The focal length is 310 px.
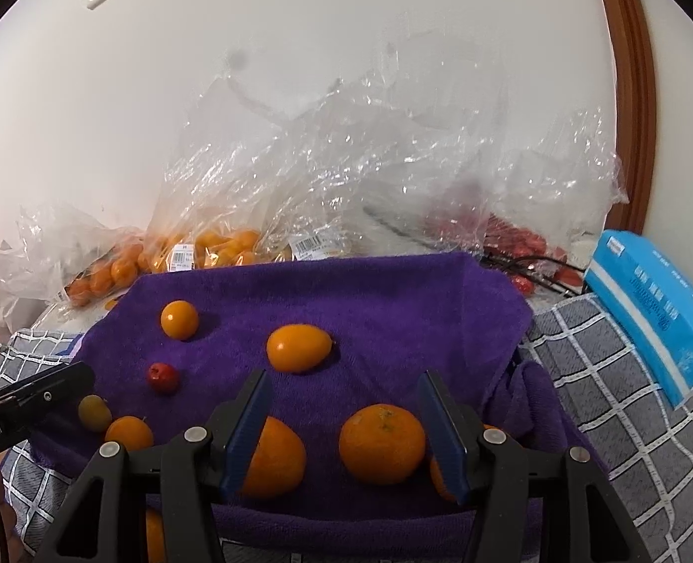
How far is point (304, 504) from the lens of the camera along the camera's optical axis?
12.1cm

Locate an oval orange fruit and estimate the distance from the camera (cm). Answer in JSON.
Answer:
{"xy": [298, 355], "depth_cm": 18.8}

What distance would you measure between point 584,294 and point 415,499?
22.7 cm

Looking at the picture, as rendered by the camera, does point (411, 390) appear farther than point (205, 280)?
No

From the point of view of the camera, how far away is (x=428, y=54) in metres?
0.15

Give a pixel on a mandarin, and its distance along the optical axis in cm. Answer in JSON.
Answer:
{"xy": [382, 443], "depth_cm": 12.2}

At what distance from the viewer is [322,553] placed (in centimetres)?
9.2

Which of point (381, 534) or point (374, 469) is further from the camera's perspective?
point (374, 469)

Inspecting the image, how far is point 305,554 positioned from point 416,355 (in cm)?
14.3

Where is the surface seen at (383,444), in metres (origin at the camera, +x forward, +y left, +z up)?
(0.122, -0.017, -0.072)

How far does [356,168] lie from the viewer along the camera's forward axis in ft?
0.82

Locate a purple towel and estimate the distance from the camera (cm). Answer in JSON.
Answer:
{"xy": [389, 297], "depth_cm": 25.1}

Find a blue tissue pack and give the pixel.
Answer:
(658, 302)

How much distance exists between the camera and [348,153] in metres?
0.25

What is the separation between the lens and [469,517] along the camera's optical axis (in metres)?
0.08

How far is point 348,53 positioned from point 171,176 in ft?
0.84

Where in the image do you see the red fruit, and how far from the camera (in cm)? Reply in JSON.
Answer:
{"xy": [163, 377], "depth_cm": 18.0}

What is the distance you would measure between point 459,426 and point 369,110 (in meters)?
0.22

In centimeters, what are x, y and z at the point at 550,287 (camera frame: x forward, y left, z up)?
(23.7, -18.6, -0.4)

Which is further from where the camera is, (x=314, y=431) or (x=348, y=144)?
(x=348, y=144)

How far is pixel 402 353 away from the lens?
20.4 cm

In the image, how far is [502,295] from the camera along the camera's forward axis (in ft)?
0.66
